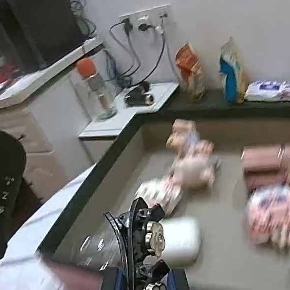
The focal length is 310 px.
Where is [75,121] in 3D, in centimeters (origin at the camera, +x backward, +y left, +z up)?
(-122.1, 28.0, 9.8)

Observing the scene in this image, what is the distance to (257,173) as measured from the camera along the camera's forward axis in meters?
0.28

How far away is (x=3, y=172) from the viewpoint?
15.8cm

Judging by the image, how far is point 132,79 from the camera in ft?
4.67

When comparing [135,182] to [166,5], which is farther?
[166,5]

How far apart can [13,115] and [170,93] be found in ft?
2.06

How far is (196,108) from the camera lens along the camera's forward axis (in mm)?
375

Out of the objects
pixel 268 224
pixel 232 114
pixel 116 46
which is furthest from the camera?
pixel 116 46

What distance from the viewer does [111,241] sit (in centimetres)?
27.7

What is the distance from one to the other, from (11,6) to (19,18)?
0.06 meters

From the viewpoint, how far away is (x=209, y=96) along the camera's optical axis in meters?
1.21

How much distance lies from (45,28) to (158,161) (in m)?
0.98

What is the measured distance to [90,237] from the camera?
0.31 metres

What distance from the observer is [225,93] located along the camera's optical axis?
3.622 feet

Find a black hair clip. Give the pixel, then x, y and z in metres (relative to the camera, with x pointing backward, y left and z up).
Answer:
(141,287), at (-0.105, 0.001, -0.053)

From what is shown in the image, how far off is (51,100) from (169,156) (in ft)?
2.73

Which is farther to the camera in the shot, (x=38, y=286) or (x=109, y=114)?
(x=109, y=114)

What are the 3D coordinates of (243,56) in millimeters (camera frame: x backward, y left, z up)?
(-1127, -380, 358)
